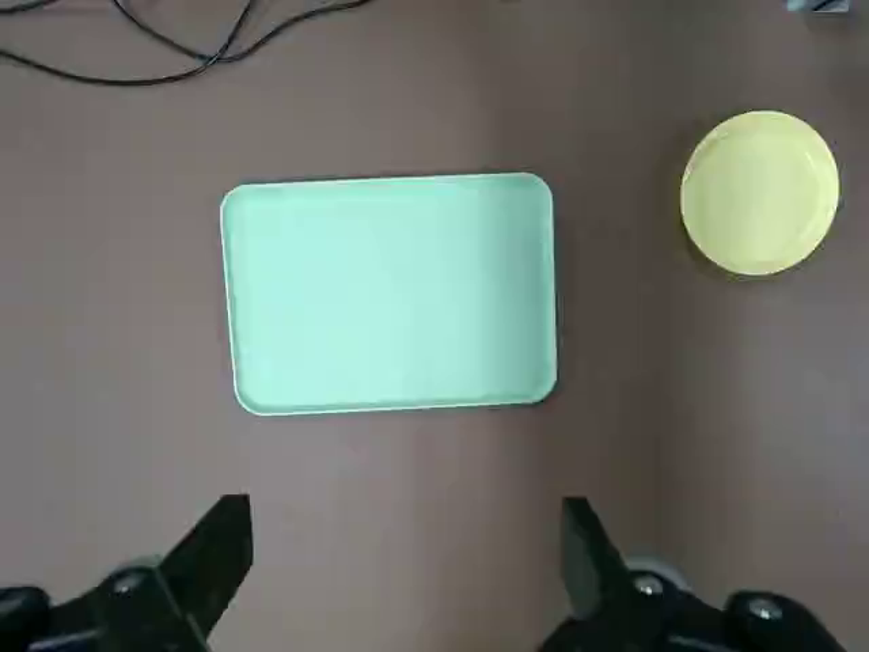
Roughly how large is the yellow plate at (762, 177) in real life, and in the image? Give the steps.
Physical size: about 18.6 cm
Edges: (759, 112), (759, 275)
Apparent size = 275 - 112 = 163 px
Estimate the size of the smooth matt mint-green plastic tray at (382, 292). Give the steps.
Physical size: about 38.5 cm
Edges: (229, 301), (553, 286)
Apparent size = sqrt((553 - 229)^2 + (301 - 286)^2) = 324 px
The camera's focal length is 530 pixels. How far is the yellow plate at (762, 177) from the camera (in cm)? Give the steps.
Distance from the camera = focal length * physical size / apparent size = 530 * 18.6 / 163 = 60.5 cm
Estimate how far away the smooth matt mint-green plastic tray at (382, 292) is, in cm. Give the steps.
Distance from the camera = focal length * physical size / apparent size = 530 * 38.5 / 324 = 63.0 cm
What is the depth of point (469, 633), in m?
0.67
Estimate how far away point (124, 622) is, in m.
0.08
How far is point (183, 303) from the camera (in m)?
0.62
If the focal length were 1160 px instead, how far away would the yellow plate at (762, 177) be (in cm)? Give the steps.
Distance from the camera = focal length * physical size / apparent size = 1160 * 18.6 / 163 = 132.4 cm
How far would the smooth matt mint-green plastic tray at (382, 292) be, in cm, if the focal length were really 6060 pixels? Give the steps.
Distance from the camera = focal length * physical size / apparent size = 6060 * 38.5 / 324 = 720.1 cm
